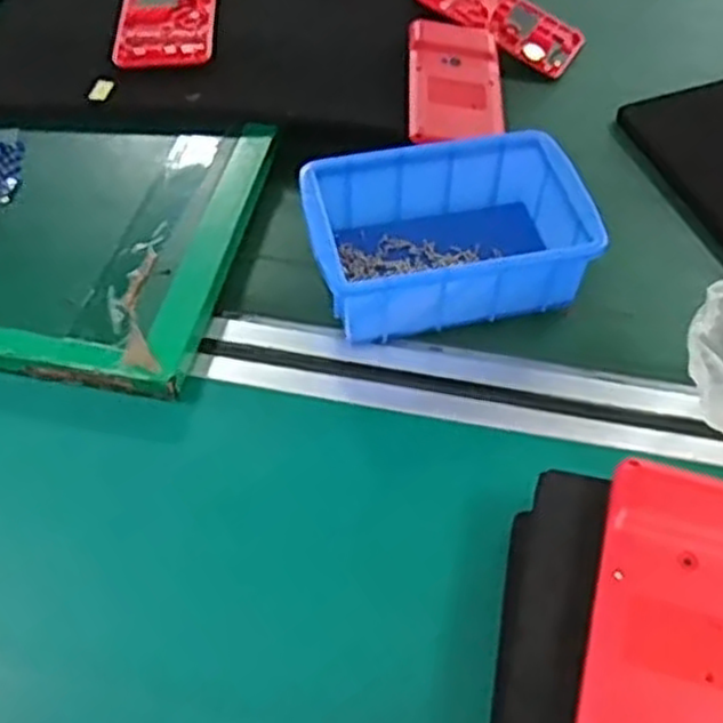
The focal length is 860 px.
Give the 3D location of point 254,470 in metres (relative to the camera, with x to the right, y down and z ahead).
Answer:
(-0.051, 0.052, 0.417)

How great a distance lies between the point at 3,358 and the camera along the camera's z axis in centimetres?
44.1

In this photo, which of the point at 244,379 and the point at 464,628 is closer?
the point at 464,628

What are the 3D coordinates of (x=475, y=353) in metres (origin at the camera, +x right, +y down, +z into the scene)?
(0.062, -0.004, 0.461)

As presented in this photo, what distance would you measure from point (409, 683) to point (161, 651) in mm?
111

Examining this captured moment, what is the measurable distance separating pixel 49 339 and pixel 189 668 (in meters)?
0.177

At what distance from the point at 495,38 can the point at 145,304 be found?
323mm

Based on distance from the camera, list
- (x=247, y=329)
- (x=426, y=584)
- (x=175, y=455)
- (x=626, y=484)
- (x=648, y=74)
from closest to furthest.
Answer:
(x=626, y=484) → (x=426, y=584) → (x=175, y=455) → (x=247, y=329) → (x=648, y=74)

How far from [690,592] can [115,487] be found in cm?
26.3

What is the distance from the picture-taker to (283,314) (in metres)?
0.475

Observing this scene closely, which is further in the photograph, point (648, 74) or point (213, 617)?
point (648, 74)

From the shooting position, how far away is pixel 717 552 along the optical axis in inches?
12.88

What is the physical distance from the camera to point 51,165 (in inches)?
20.40

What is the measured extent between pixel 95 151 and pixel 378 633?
33.4 centimetres

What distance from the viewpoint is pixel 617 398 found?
440mm

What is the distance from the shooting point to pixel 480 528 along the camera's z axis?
0.392m

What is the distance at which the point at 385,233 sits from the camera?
495 millimetres

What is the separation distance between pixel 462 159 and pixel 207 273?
0.158m

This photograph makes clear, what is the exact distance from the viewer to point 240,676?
1.251 ft

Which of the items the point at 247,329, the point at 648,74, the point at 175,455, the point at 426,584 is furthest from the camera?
the point at 648,74

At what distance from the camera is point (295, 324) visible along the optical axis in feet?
1.539

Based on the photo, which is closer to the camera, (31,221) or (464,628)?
(464,628)

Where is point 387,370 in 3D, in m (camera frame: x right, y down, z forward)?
(0.014, 0.005, 0.451)
